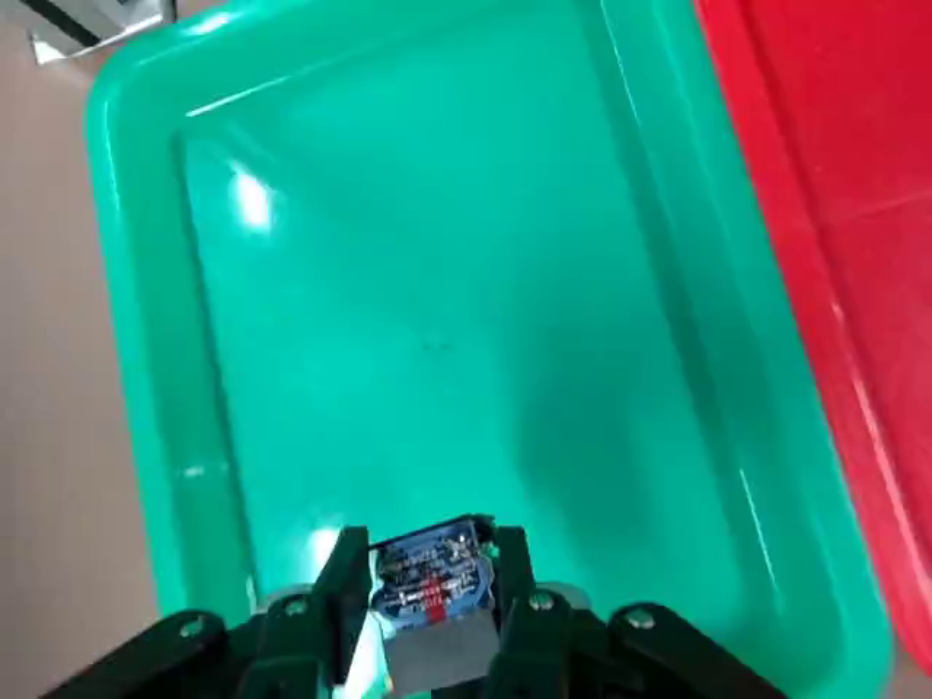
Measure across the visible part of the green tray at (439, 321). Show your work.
Real size ≈ 27.3 cm
Opposite edges: (118, 349), (803, 349)
Size in the image = 803 - 118 = 685 px
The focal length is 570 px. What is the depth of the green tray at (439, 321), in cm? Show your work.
Depth = focal length × real size / size in the image = 570 × 27.3 / 685 = 22.7 cm
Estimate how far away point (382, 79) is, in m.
0.261
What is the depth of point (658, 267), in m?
0.230
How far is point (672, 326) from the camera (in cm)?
22.6
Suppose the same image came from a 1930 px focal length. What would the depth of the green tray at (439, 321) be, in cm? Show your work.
Depth = focal length × real size / size in the image = 1930 × 27.3 / 685 = 76.9 cm
